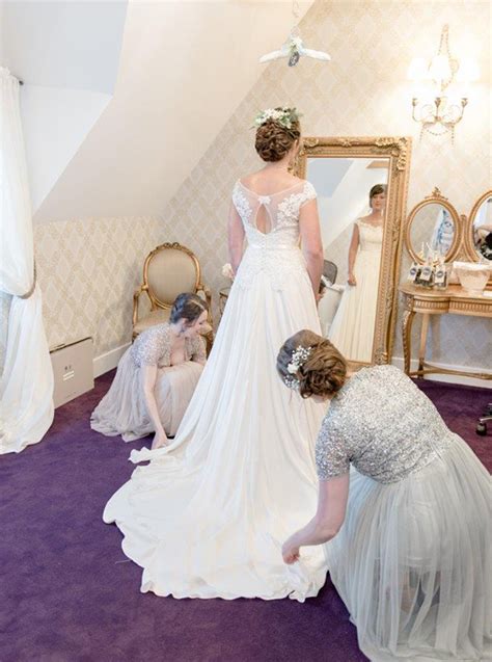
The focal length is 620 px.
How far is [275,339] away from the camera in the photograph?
2.75m

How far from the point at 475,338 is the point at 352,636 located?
3084mm

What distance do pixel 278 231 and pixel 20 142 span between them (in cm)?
166

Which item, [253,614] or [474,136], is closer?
[253,614]

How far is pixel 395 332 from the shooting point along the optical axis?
4.85m

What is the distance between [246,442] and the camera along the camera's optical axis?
269 cm

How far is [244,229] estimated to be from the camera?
2928 mm

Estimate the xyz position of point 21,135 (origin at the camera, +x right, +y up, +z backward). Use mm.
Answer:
(-1251, 1086, -3467)

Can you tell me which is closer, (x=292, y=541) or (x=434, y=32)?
(x=292, y=541)

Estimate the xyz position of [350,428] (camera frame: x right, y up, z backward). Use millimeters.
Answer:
(306, -286, -1828)

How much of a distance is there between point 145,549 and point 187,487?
0.40 metres

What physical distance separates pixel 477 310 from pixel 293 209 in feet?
6.48

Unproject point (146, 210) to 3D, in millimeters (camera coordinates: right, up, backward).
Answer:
(-808, 982, -5078)

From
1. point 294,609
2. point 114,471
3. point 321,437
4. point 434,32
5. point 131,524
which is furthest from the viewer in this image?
point 434,32

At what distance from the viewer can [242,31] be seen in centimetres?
406

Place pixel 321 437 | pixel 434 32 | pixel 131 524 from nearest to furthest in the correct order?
pixel 321 437, pixel 131 524, pixel 434 32

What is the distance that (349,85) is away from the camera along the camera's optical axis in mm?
4590

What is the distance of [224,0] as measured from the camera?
360cm

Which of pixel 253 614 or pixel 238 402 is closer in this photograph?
pixel 253 614

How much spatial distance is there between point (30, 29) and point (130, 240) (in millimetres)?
2006

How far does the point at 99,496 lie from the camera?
2.95 metres

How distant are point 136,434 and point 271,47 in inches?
118

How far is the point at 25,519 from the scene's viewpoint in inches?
108
